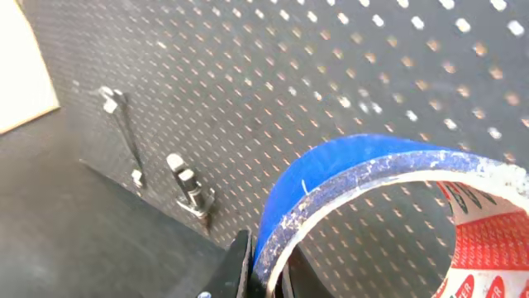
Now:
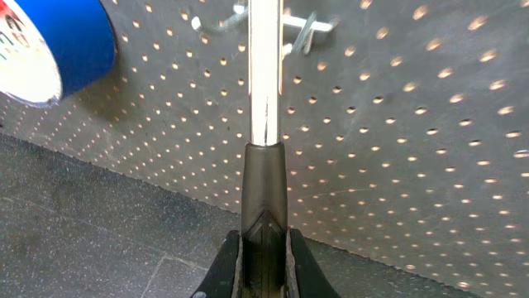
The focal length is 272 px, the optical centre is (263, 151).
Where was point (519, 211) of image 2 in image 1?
out of view
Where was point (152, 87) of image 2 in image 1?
[390, 236]
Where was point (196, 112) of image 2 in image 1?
[431, 263]
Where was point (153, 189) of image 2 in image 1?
out of view
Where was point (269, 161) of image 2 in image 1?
moved
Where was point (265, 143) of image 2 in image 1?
moved
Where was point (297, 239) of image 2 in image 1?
on the gripper
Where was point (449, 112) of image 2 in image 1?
out of view
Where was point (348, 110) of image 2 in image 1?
out of view
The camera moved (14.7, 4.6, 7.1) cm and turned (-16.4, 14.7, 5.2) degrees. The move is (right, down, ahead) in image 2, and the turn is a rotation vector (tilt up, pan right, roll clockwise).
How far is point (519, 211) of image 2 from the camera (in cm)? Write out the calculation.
Match in image 1: out of view, so can't triangulate
Estimated depth ≈ 19.2 cm
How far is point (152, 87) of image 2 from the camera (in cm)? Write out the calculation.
Match in image 1: (390, 236)
Lens distortion: small
Without the rotation = (390, 236) rotated by (16.4, -14.7, -5.2) degrees = (312, 144)
Parallax in x = 312 - 152 = 160 px
Pixels from centre = 312 - 263 = 49 px
Depth = (focal length * move right - pixels from centre * move ahead) / parallax = (272 * 14.7 - 49 * 7.1) / 160 = (3998.4 - 347.9) / 160 = 3650.5 / 160 = 22.8 cm
